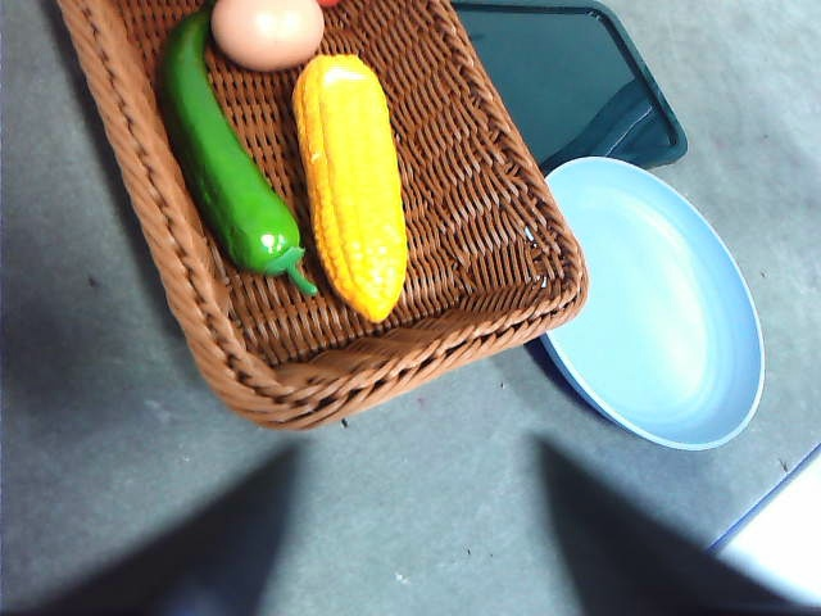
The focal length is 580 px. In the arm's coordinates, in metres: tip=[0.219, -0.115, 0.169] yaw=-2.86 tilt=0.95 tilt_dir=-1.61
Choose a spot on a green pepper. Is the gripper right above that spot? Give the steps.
Green pepper: pixel (252, 221)
Going straight down, the gripper lands at: (278, 549)
Gap right in the image ~ -0.036 m
Gap up in the image ~ 0.123 m
Image right, in the arm's axes = (cos(yaw), sin(yaw)) = (cos(-2.86), sin(-2.86)) = (-0.961, -0.278)
Image up, in the arm's axes = (-sin(yaw), cos(yaw)) = (0.278, -0.961)
Move = gap right * image right + gap up * image up = -0.036 * (-0.961, -0.278) + 0.123 * (0.278, -0.961) = (0.069, -0.108) m
Goal = tip + move = (0.219, -0.115) + (0.069, -0.108) = (0.288, -0.223) m
Length of the move = sqrt(0.069**2 + (-0.108)**2) = 0.128 m
Lined up (within 0.02 m)? 0.128 >= 0.02, so no
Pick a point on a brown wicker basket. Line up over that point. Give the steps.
Brown wicker basket: pixel (497, 276)
Going straight down, the gripper lands at: (278, 549)
Gap right in the image ~ 0.097 m
Gap up in the image ~ 0.141 m
Image right, in the arm's axes = (cos(yaw), sin(yaw)) = (cos(-2.86), sin(-2.86)) = (-0.961, -0.278)
Image up, in the arm's axes = (-sin(yaw), cos(yaw)) = (0.278, -0.961)
Move = gap right * image right + gap up * image up = 0.097 * (-0.961, -0.278) + 0.141 * (0.278, -0.961) = (-0.054, -0.162) m
Goal = tip + move = (0.219, -0.115) + (-0.054, -0.162) = (0.165, -0.277) m
Length of the move = sqrt((-0.054)**2 + (-0.162)**2) = 0.171 m
Already lined up (within 0.02 m)? 0.171 >= 0.02, so no
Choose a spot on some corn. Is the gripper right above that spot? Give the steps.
Corn: pixel (340, 105)
Going straight down, the gripper lands at: (278, 549)
Gap right in the image ~ -0.006 m, ignoring height (the point only appears right of the landing spot because of the viewpoint)
Gap up in the image ~ 0.187 m
Image right, in the arm's axes = (cos(yaw), sin(yaw)) = (cos(-2.86), sin(-2.86)) = (-0.961, -0.278)
Image up, in the arm's axes = (-sin(yaw), cos(yaw)) = (0.278, -0.961)
Move = gap right * image right + gap up * image up = -0.006 * (-0.961, -0.278) + 0.187 * (0.278, -0.961) = (0.058, -0.178) m
Goal = tip + move = (0.219, -0.115) + (0.058, -0.178) = (0.277, -0.293) m
Length of the move = sqrt(0.058**2 + (-0.178)**2) = 0.187 m
Lined up (within 0.02 m)? 0.187 >= 0.02, so no
